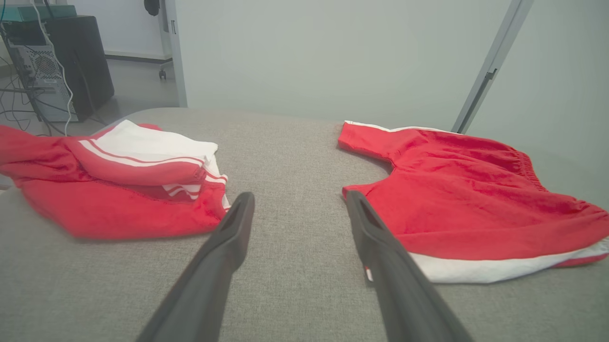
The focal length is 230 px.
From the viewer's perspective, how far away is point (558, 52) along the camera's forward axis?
0.722m

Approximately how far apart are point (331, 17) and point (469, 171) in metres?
0.566

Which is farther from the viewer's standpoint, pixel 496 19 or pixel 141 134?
pixel 496 19

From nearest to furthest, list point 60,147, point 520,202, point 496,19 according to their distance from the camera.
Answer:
1. point 60,147
2. point 520,202
3. point 496,19

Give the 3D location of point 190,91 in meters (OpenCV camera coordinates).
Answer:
(-0.377, -0.250, 0.782)

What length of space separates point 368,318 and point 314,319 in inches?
1.72

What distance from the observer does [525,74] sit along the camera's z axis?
764 millimetres

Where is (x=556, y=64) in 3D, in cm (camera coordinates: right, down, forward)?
(86.8, -34.9, 74.3)

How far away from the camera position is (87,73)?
1.167 meters

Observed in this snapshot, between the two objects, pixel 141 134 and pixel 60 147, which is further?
pixel 141 134

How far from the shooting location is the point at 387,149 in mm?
356

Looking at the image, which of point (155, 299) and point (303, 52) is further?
point (303, 52)

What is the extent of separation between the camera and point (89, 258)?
188 millimetres

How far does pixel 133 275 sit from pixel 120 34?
2769mm

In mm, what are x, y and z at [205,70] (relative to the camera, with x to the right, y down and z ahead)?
(-310, -308, 743)

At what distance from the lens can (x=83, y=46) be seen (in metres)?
1.106

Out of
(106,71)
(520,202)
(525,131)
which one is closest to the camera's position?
(520,202)

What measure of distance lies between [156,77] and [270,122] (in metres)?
1.979

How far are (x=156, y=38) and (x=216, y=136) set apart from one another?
7.810 ft

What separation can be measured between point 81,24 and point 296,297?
5.261ft

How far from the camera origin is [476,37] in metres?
0.697

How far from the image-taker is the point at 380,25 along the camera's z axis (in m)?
0.675

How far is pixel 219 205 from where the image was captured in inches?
8.54
